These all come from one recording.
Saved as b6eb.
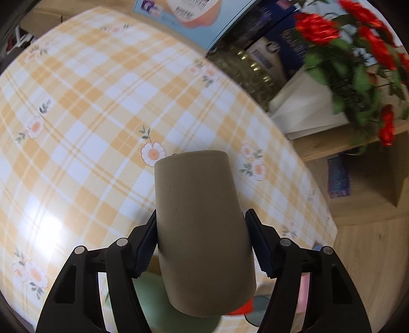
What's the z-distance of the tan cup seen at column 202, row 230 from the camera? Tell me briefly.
Close to 8.1 cm.
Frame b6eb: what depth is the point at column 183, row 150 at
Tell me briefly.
Maybe 20.0 cm.
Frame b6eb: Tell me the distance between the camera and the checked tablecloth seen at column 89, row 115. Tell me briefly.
14.4 cm from the camera.
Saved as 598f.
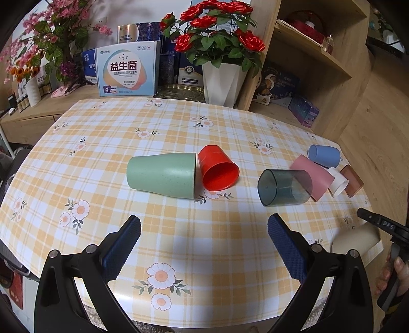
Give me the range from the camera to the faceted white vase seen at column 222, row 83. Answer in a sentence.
I'd estimate 47.5 cm.
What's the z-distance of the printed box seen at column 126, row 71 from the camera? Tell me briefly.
Roughly 48.5 cm from the viewpoint.
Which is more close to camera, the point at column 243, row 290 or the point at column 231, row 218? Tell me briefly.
The point at column 243, row 290.
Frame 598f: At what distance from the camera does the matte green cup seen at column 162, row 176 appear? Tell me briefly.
Maybe 21.7 cm.
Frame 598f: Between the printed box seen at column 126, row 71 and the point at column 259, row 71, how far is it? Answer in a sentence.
The distance is about 49.7 cm.
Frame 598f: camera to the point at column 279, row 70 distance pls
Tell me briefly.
Maybe 57.8 cm.
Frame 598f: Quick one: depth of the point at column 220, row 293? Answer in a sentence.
The point at column 220, row 293 sits about 16.6 cm away.
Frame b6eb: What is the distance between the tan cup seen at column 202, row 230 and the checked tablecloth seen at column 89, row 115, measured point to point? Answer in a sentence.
They're about 17.9 cm apart.
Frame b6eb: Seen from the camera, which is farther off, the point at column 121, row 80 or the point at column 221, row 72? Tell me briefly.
Probably the point at column 221, row 72.
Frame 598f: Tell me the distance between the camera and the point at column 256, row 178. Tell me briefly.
Maybe 32.2 cm.
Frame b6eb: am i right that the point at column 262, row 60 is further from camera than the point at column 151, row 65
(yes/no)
yes
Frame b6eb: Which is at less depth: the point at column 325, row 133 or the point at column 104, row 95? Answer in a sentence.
I'd say the point at column 104, row 95.
